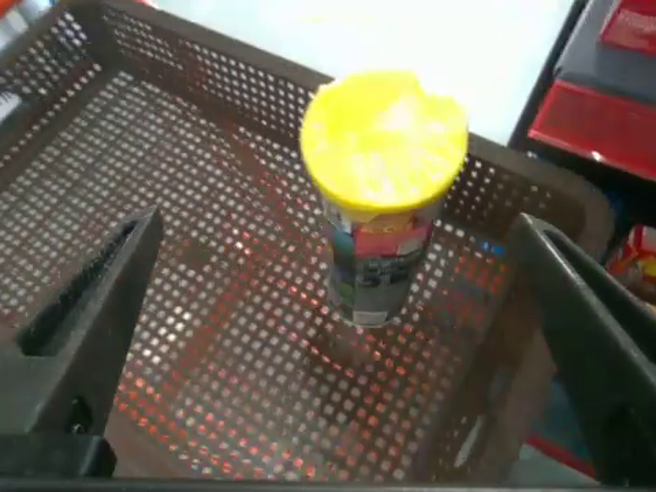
What is the depth value of the can near (x=383, y=151), in cm? 19.7 centimeters
what depth is the surface at (x=366, y=112) at
Report lengths in cm. 20.3 centimeters
The surface at (x=358, y=122) nearer to the lens than the surface at (x=395, y=299)? Write 1 for yes and 0 for no. 1
how much behind the surface at (x=369, y=144) is the surface at (x=380, y=263)
Report lengths in cm. 4.3 centimeters
Need depth of the surface at (x=328, y=115) from the camera. Report lengths in cm. 20.3 centimeters
Depth reading at the surface at (x=390, y=302), in cm? 31.0 centimeters
